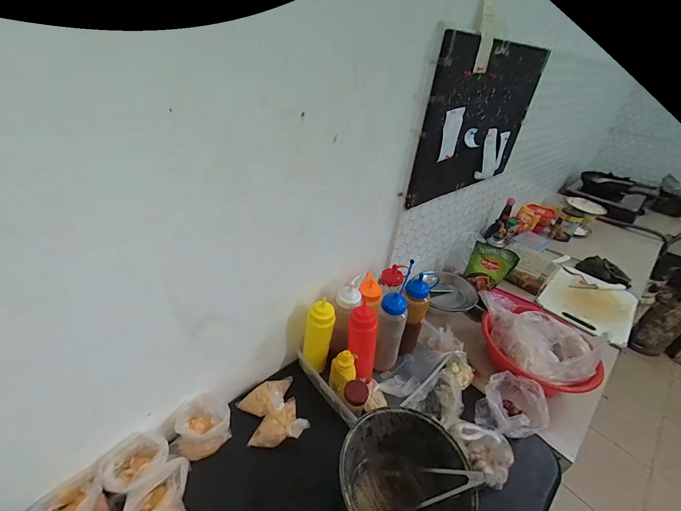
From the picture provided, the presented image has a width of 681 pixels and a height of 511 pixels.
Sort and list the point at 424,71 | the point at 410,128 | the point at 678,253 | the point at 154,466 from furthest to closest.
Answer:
1. the point at 678,253
2. the point at 410,128
3. the point at 424,71
4. the point at 154,466

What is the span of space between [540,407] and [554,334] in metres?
0.238

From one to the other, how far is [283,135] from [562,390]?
0.884m

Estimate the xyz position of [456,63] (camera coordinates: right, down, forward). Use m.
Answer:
(0.249, -0.412, 0.676)

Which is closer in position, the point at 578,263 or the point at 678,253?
the point at 578,263

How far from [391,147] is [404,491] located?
0.726 metres

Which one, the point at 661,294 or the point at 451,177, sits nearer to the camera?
the point at 451,177

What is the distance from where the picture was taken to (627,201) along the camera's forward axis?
6.070 ft

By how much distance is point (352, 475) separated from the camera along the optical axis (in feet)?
2.134

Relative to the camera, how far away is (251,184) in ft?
1.849

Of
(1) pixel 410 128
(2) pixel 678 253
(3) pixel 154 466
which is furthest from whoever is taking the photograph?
(2) pixel 678 253

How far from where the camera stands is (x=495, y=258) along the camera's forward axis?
3.450ft

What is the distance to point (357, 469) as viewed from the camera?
0.660 metres

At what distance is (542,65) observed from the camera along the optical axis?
2.977ft

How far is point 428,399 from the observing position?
821mm

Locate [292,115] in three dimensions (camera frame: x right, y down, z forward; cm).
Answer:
(-7.9, -22.8, 51.3)

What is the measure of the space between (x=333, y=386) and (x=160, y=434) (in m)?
0.368

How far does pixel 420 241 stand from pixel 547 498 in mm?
695

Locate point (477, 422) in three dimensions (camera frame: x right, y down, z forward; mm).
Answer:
(333, 406, 767)

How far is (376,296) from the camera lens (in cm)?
81.0

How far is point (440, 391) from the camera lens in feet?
2.593

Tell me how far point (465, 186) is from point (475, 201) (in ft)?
0.494

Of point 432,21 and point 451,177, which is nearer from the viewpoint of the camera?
point 432,21
